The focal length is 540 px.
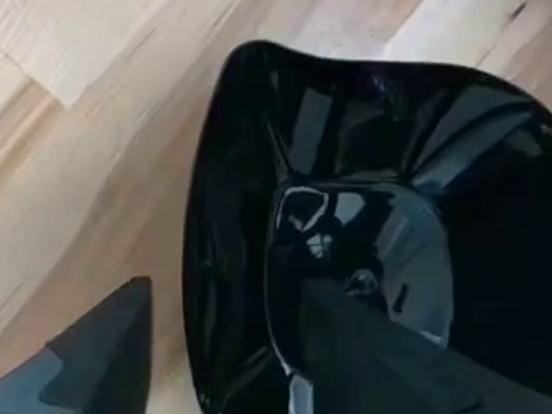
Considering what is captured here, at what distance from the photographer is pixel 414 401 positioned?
6.9 cm

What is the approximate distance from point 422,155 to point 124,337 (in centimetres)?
6.9

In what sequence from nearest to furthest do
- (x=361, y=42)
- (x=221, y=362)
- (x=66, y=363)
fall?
(x=66, y=363) < (x=221, y=362) < (x=361, y=42)

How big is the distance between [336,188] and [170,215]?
3.6 cm

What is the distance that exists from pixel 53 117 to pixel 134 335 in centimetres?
5.7

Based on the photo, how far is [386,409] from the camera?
0.075m

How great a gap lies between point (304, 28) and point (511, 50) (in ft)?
0.170

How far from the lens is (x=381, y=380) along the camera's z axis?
0.076 m

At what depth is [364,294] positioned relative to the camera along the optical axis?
0.378 ft

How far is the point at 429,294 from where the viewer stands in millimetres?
118

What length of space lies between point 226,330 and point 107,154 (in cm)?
4.6

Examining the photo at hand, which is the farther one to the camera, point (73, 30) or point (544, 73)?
point (544, 73)

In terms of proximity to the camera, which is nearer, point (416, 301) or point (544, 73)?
point (416, 301)

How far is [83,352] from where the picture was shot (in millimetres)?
68

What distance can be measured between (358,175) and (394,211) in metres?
0.011

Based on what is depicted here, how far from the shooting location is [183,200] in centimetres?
11.8

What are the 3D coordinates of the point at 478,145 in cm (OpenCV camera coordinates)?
(3.9, -1.2, 11.3)

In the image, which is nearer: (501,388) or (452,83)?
(501,388)

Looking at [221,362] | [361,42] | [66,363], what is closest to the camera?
[66,363]

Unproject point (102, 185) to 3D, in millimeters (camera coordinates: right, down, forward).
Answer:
(-38, -5, 113)

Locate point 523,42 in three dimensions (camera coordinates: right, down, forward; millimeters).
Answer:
(59, -40, 140)

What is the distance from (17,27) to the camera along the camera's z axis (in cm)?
10.8

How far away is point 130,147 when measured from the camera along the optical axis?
115 millimetres
